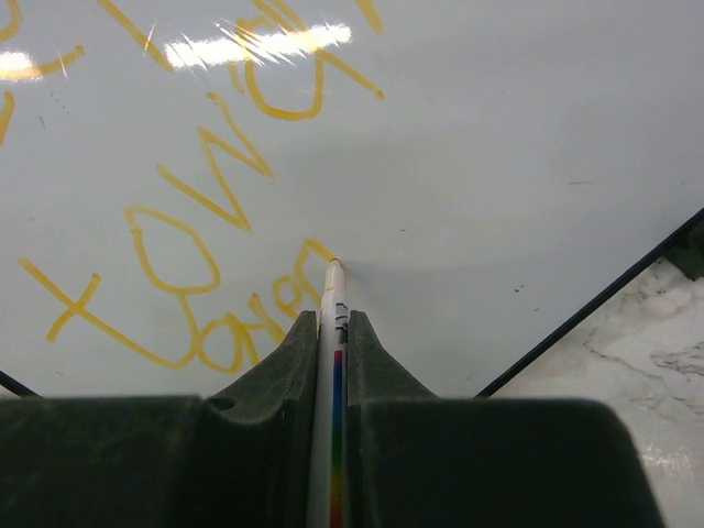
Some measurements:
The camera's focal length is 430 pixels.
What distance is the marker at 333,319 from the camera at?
approx. 14 cm

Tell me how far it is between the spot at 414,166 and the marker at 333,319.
approx. 8 cm

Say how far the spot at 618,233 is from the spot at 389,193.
approx. 11 cm

